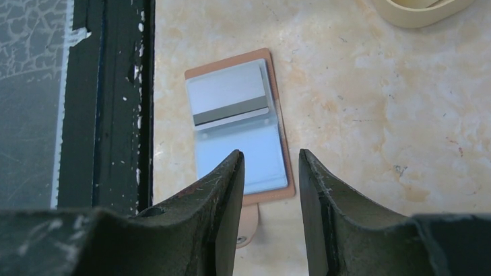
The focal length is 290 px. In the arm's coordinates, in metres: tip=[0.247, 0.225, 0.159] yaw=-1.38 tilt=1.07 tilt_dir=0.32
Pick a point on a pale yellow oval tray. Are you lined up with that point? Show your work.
Pale yellow oval tray: pixel (404, 17)
Going straight down, the gripper lands at: (308, 163)
Gap right in the picture ≈ 0.093 m
Gap up in the picture ≈ 0.129 m
Picture right, in the arm's axes = (cos(yaw), sin(yaw)) = (cos(-1.38), sin(-1.38)) = (0.190, -0.982)
Picture up, in the arm's axes = (-sin(yaw), cos(yaw)) = (0.982, 0.190)
Move = gap right × picture right + gap up × picture up = 0.093 × (0.190, -0.982) + 0.129 × (0.982, 0.190) = (0.144, -0.067) m
Target = tip + move = (0.247, 0.225) + (0.144, -0.067) = (0.391, 0.158) m
Distance to move = √(0.144² + (-0.067)²) = 0.159 m
Lined up (within 0.02 m)? 0.159 ≥ 0.02, so no
